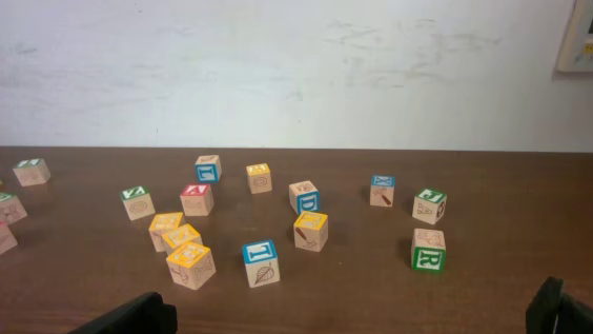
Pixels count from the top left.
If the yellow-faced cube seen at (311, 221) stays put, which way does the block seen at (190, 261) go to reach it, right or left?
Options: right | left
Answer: right
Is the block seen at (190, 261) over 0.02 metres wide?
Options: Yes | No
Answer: Yes
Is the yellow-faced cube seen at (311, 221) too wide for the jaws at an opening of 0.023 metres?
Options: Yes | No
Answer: Yes
